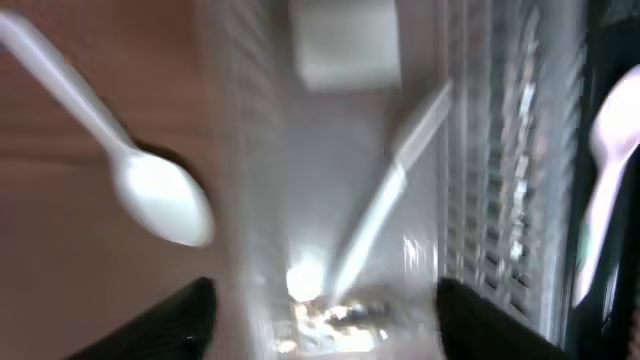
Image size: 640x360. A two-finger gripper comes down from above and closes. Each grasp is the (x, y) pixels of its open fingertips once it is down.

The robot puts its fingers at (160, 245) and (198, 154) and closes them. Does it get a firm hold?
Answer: Yes

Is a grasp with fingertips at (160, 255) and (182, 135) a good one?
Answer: Yes

